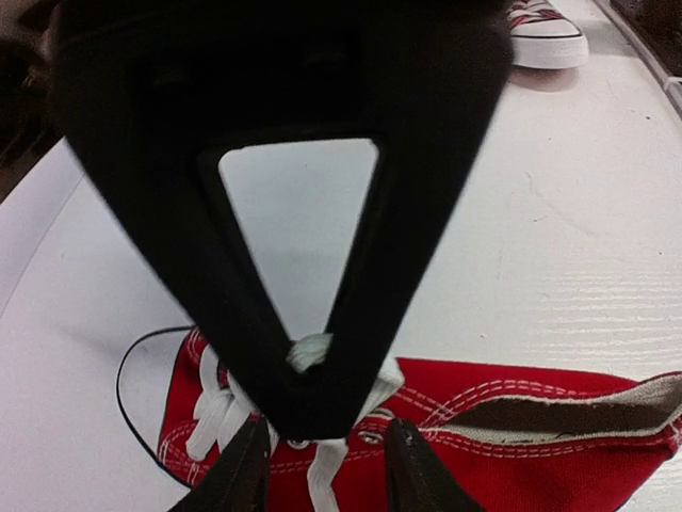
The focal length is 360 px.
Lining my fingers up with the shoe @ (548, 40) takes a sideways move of 0.17 meters to the right.
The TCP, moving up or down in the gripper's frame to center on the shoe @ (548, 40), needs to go 0.14 meters up.
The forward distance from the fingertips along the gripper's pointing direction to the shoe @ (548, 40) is 0.20 meters.
